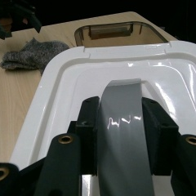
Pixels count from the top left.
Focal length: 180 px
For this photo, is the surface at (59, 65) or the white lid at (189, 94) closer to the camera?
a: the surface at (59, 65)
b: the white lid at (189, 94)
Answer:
b: the white lid at (189, 94)
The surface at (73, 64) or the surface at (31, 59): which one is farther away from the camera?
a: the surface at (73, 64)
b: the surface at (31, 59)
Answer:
b: the surface at (31, 59)
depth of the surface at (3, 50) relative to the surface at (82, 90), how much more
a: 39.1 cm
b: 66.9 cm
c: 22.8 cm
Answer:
a: 39.1 cm
